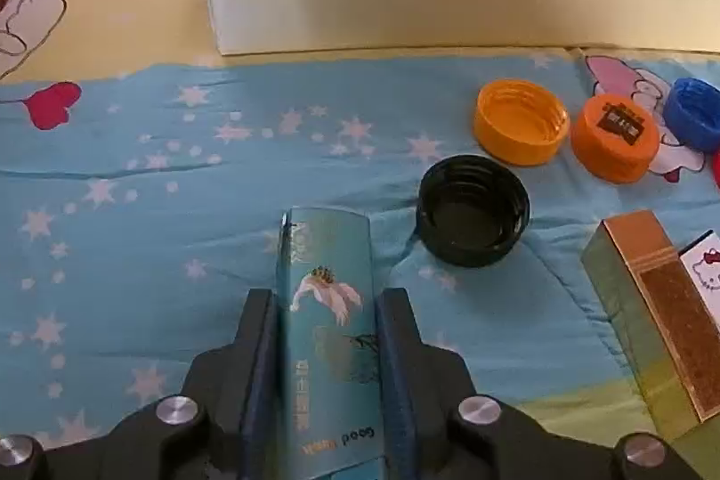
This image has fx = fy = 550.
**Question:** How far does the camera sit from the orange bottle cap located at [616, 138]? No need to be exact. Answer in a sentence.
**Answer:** Measured from the camera, the orange bottle cap located at [616, 138] is 16 centimeters away.

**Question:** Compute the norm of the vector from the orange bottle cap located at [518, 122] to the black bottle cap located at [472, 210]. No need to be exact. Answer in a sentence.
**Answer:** Measured in 3D, the distance from the orange bottle cap located at [518, 122] to the black bottle cap located at [472, 210] is 4 centimeters.

